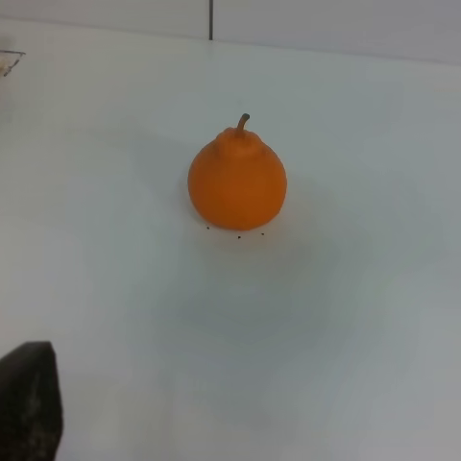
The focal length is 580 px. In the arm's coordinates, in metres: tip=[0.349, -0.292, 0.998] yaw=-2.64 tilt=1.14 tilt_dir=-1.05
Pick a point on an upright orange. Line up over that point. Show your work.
Upright orange: pixel (236, 183)
Spot straight below the gripper: below the image
Error right in the image: about -0.011 m
Error up in the image: about 0.277 m
Image right, in the arm's axes = (cos(yaw), sin(yaw)) = (cos(-2.64), sin(-2.64)) = (-0.877, -0.481)
Image up, in the arm's axes = (-sin(yaw), cos(yaw)) = (0.481, -0.877)
Move = error right * image right + error up * image up = -0.011 * (-0.877, -0.481) + 0.277 * (0.481, -0.877) = (0.143, -0.238) m
Target = tip + move = (0.349, -0.292) + (0.143, -0.238) = (0.492, -0.530) m
Length of the move = sqrt(0.143^2 + (-0.238)^2) = 0.278 m
Lined up before moving (within 0.02 m)? 0.278 >= 0.02, so no
